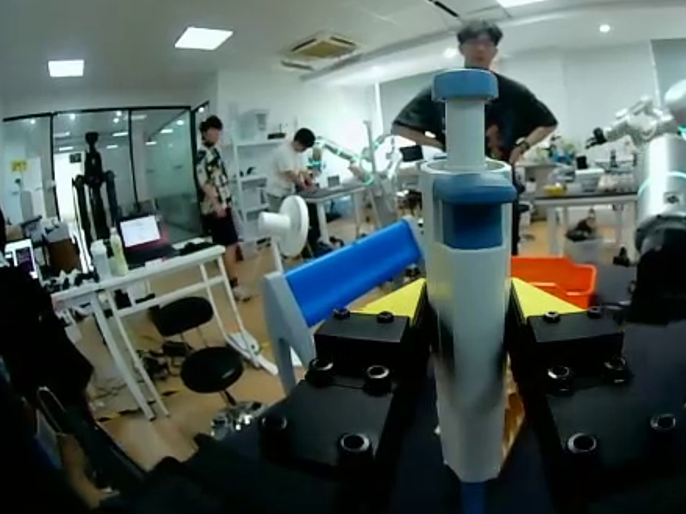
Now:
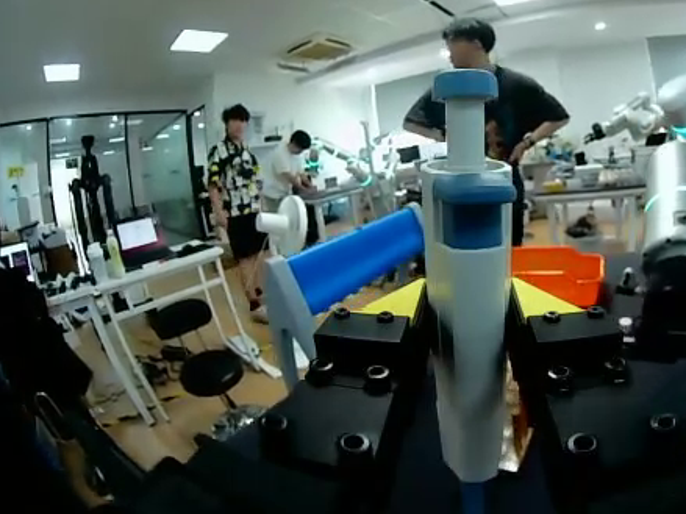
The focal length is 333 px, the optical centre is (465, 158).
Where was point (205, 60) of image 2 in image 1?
[209, 57]
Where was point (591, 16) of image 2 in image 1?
[595, 18]
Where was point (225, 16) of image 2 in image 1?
[228, 15]
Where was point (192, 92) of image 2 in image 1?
[196, 89]
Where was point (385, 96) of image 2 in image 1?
[389, 94]
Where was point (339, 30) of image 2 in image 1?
[344, 29]
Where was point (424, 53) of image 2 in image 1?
[429, 53]
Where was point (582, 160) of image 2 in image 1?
[583, 163]
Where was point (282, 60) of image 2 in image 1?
[286, 58]
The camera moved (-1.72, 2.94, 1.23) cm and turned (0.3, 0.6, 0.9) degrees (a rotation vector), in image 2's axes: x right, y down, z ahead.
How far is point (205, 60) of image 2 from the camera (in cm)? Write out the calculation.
Same point in image 1: (209, 57)
Lens distortion: too large to triangulate
Depth by eye ≈ 317.4 cm
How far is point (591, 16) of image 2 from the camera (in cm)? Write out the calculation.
Same point in image 1: (595, 18)
Lens distortion: too large to triangulate
Depth by eye ≈ 377.4 cm
